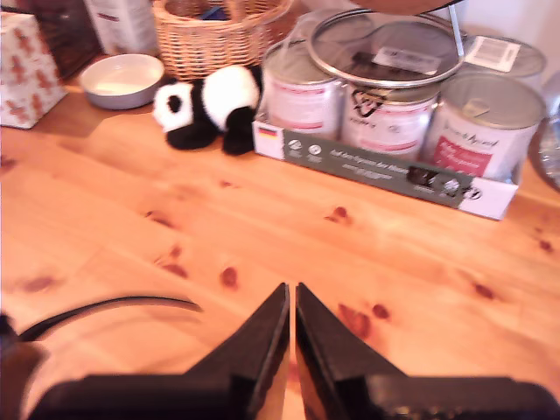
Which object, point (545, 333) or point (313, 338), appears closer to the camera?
point (313, 338)

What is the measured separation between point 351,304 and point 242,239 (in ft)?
0.45

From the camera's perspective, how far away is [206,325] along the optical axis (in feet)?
1.20

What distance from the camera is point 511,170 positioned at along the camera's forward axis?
1.378ft

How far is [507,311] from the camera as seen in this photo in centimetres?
37.6

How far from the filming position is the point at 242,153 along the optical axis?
535mm

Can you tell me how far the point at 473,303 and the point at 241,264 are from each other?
0.759 ft

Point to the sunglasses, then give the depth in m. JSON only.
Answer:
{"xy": [115, 304], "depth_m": 0.380}

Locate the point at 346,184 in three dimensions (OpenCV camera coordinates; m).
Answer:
(0.076, -0.035, 0.495)

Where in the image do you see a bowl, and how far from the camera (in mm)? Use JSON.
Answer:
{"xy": [122, 79], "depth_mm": 631}

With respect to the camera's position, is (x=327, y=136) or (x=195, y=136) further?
(x=195, y=136)

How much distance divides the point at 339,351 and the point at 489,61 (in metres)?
0.48

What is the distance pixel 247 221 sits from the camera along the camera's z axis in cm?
45.2

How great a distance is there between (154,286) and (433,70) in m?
0.38

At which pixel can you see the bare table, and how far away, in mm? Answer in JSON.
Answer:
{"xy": [394, 254], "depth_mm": 421}

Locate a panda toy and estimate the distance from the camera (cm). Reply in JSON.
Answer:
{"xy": [206, 106], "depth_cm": 53.2}

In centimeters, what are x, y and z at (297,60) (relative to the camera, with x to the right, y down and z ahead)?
(1.4, -17.6, 46.1)

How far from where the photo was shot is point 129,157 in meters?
0.53

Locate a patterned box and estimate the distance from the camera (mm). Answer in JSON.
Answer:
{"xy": [31, 62], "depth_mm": 546}

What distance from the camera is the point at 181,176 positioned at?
50.5 centimetres

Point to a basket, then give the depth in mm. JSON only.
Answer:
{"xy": [218, 31], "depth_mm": 533}

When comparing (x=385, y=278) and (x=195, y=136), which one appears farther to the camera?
(x=195, y=136)

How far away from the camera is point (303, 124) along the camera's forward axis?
1.549 ft
